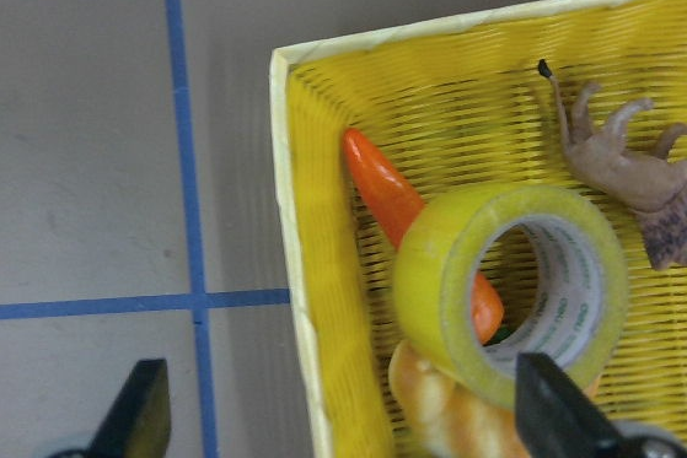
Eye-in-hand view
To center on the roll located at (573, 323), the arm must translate right.
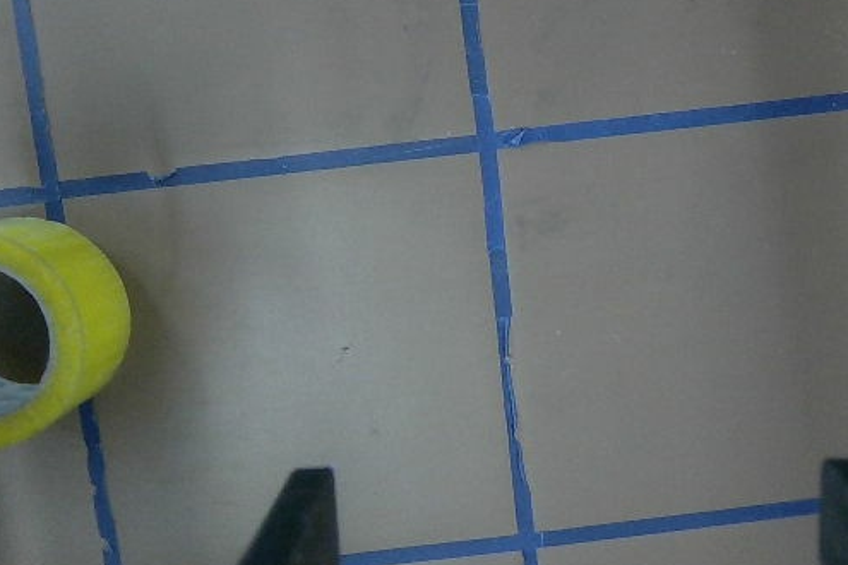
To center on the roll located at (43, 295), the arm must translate left.
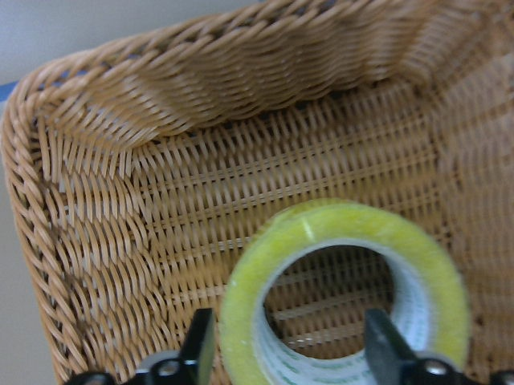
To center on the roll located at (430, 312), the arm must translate right.
